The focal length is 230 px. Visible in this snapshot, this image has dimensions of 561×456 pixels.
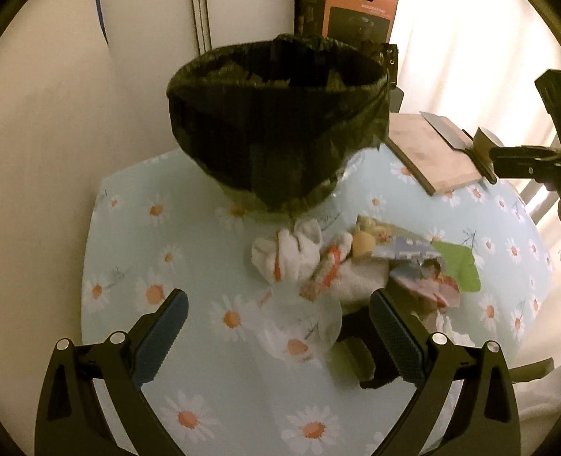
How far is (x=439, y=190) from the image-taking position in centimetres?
32.0

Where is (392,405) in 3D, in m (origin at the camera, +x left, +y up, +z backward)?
(-0.124, -0.194, -0.166)

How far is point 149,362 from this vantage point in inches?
2.46

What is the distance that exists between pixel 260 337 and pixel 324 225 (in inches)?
6.41

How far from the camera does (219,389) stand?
18.2 cm

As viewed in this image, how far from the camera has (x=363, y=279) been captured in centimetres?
21.4

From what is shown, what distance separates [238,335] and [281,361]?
2.10 inches

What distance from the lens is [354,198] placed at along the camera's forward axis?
1.055 ft

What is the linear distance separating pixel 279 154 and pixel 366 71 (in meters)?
0.178

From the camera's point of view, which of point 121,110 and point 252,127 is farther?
point 121,110

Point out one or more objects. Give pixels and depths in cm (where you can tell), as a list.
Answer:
- clear plastic lid (304, 326)
- black bag (278, 129): 15.7 cm
- wooden cutting board (432, 154): 37.4 cm
- daisy-print table (171, 358)
- printed snack wrapper (399, 246): 21.0 cm
- green packet (458, 264): 23.3 cm

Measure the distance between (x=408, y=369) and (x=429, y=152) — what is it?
46.5 centimetres

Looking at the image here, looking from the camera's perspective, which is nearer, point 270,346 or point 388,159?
point 270,346

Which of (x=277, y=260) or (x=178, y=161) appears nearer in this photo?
(x=277, y=260)

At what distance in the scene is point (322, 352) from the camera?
20.7 cm

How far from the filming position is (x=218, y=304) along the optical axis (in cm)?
23.5

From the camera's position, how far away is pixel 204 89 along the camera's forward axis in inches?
5.33

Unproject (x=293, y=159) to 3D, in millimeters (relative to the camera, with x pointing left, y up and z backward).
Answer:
(-11, 55, -178)
